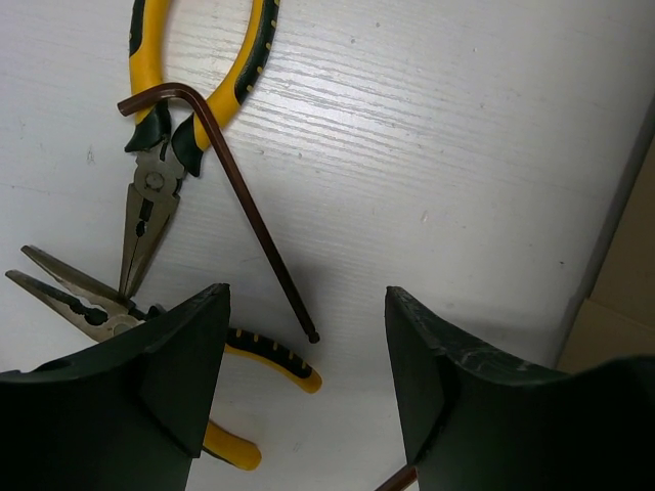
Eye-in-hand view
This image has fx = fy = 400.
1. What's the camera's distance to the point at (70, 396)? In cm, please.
~6 centimeters
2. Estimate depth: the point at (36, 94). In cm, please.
~18 centimeters
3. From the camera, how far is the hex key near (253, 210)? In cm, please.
~19 centimeters
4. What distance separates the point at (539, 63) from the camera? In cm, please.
~20 centimeters
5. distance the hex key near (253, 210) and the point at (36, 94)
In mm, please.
~108 millimeters
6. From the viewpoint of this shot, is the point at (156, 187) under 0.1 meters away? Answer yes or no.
no
